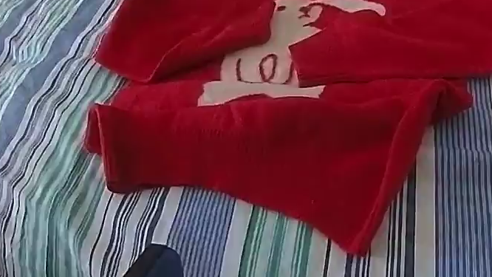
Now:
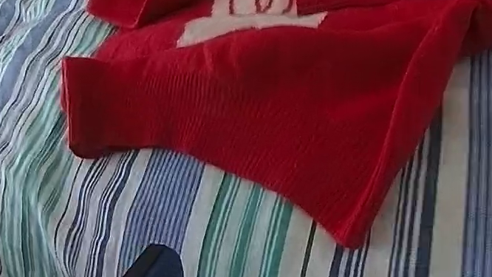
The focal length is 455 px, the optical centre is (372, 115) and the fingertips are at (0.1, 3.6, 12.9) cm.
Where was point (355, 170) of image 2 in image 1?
[358, 203]
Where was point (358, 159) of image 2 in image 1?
[359, 196]
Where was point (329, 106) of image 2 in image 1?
[334, 159]
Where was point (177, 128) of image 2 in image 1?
[208, 172]
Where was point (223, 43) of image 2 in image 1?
[246, 107]
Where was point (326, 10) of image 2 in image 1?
[323, 84]
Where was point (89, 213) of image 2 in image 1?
[124, 240]
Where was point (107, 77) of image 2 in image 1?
[137, 126]
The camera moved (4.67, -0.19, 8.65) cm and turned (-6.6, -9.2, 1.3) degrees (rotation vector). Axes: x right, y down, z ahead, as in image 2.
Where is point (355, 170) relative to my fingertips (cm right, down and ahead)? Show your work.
In image 1: (358, 203)
Lens distortion: small
With the camera's turn undone = (358, 203) rotated by (6.6, 9.2, -1.3) degrees = (433, 149)
Parallax in x = 433 − 355 = 78 px
Pixels from centre = 433 − 372 = 61 px
Depth = (focal length × move right − pixels from centre × move ahead) ÷ parallax = (455 × 4.67 − 61 × 8.65) ÷ 78 = (2124.85 − 527.65) ÷ 78 = 1597.2 ÷ 78 = 20.5 cm
Right of the camera = (x − centre x) × depth ÷ focal length = (355 − 372) × 20.5 ÷ 455 = -0.8 cm
Down from the camera = (y − centre y) × depth ÷ focal length = (170 − 115) × 20.5 ÷ 455 = 2.5 cm
Offset = (right, down, depth) − fingertips = (-0.8, 2.5, 20.5) − (0.1, 3.6, 12.9) = (-0.9, -1.1, 7.6) cm
Would the fingertips close on that exact spot? no
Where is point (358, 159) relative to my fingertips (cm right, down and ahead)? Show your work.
In image 1: (359, 196)
Lens distortion: small
With the camera's turn undone = (359, 196) rotated by (6.6, 9.2, -1.3) degrees = (433, 143)
Parallax in x = 433 − 358 = 75 px
Pixels from centre = 433 − 372 = 61 px
Depth = (focal length × move right − pixels from centre × move ahead) ÷ parallax = (455 × 4.67 − 61 × 8.65) ÷ 75 = (2124.85 − 527.65) ÷ 75 = 1597.2 ÷ 75 = 21.3 cm
Right of the camera = (x − centre x) × depth ÷ focal length = (358 − 372) × 21.3 ÷ 455 = -0.7 cm
Down from the camera = (y − centre y) × depth ÷ focal length = (159 − 115) × 21.3 ÷ 455 = 2.1 cm
Offset = (right, down, depth) − fingertips = (-0.7, 2.1, 21.3) − (0.1, 3.6, 12.9) = (-0.8, -1.5, 8.4) cm
Would the fingertips close on that exact spot? no
